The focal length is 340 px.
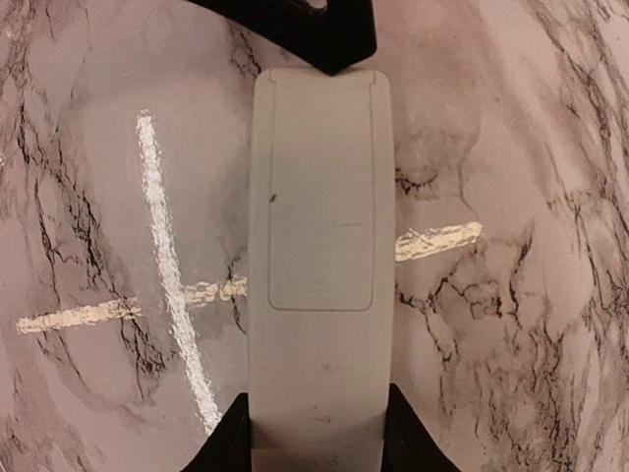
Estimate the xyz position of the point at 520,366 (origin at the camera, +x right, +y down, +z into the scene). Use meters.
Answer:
(0.074, 0.046, 0.096)

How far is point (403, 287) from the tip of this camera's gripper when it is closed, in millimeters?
44

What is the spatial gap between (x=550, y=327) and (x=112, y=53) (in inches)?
7.56

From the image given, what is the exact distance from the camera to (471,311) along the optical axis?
9.7 centimetres

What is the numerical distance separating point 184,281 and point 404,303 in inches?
2.64

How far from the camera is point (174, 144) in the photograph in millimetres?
101

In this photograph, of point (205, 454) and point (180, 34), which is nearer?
point (205, 454)

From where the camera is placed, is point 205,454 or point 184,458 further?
point 184,458

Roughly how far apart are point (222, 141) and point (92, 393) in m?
0.101

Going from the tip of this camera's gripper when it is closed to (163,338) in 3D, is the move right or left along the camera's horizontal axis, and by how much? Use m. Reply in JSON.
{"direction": "left", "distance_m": 0.048}

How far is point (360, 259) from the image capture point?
0.077 meters

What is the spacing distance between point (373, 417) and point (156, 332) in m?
0.070

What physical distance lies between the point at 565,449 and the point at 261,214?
154 millimetres

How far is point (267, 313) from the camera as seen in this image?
7.7 centimetres

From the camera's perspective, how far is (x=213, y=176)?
0.328 ft

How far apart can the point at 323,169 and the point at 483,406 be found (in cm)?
9.5

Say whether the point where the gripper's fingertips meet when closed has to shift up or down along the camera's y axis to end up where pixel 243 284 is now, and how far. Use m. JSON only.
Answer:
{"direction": "up", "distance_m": 0.036}

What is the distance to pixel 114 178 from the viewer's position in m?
0.100

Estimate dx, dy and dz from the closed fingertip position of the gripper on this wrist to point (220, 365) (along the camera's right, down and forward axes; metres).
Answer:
(-0.029, -0.011, 0.003)

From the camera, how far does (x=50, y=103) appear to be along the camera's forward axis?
0.336 ft

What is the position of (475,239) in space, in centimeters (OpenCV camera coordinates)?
(5.3, 0.2, 9.8)

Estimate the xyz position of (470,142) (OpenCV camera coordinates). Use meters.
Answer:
(0.054, -0.030, 0.100)

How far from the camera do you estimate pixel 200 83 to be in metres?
0.102

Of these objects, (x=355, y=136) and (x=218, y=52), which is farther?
(x=218, y=52)

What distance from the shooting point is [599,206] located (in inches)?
3.87
